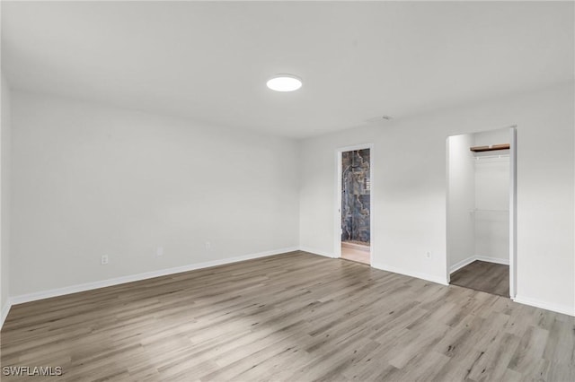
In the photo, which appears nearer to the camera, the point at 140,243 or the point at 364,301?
the point at 364,301

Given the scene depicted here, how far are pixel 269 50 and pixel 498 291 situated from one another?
4062mm

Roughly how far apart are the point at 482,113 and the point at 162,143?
4587 mm

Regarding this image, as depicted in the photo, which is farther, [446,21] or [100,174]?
[100,174]

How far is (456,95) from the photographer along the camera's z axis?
334 cm

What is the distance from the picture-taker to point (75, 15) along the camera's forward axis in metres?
1.86

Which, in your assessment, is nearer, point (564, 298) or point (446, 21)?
point (446, 21)

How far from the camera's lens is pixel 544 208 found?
3.08 meters

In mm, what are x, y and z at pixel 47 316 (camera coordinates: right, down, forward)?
(-2522, 1315, 2840)

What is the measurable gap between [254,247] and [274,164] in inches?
70.3

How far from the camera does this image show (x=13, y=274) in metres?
3.13

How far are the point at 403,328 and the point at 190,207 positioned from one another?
3546 millimetres

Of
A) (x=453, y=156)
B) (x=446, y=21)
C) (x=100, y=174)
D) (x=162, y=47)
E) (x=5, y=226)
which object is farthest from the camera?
(x=453, y=156)

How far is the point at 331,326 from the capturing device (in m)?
2.61

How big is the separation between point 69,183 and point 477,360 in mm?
4708

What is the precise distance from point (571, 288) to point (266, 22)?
13.3ft

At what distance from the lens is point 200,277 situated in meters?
4.17

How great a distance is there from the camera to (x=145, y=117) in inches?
162

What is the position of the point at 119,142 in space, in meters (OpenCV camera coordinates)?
(-2.41, -0.70, 3.87)

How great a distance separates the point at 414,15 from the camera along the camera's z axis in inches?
73.0

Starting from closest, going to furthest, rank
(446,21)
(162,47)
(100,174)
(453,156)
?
(446,21)
(162,47)
(100,174)
(453,156)

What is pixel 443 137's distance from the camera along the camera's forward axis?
3906mm

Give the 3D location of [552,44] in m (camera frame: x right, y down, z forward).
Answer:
(2.16, -1.20, 2.20)
